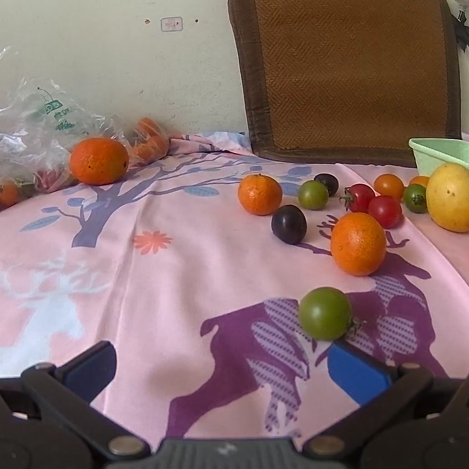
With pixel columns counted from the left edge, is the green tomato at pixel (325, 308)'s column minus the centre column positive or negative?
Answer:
Positive.
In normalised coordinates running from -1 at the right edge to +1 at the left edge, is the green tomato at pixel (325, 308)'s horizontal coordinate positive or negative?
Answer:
Negative.
